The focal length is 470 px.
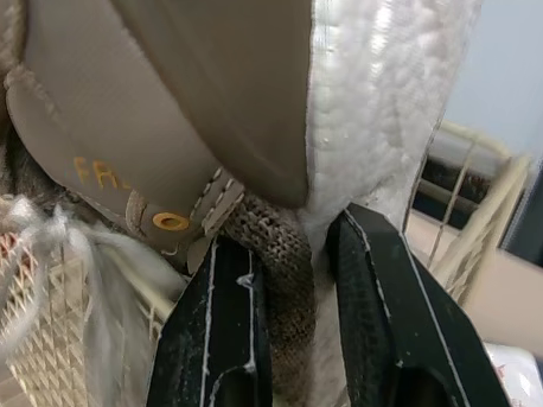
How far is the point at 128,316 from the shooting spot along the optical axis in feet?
0.338

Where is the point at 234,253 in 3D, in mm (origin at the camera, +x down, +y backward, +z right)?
(8, -73, -6)

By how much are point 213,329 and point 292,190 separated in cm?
2.4

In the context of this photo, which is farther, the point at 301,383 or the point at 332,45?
the point at 301,383

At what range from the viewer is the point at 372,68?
7.4 cm

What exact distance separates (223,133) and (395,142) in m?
0.040

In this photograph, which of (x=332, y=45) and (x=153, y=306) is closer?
(x=332, y=45)

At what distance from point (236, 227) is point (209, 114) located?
2.0cm

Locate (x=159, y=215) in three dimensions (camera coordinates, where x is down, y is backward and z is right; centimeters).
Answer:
(0.2, -8.7, -2.1)

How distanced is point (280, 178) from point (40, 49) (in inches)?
1.59

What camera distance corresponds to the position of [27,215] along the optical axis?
0.101 meters

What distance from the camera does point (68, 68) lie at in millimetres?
66

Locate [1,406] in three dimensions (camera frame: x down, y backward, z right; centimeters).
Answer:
(11.6, -26.1, -15.4)

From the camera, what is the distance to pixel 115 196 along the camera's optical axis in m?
0.092

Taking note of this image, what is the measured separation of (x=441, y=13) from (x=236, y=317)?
0.063 m

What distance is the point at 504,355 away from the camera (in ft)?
1.065

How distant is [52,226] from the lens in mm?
100

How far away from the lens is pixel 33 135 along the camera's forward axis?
9.5 centimetres

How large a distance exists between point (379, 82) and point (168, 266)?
0.185ft

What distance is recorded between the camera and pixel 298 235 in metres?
0.078

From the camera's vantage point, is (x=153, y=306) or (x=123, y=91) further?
(x=153, y=306)
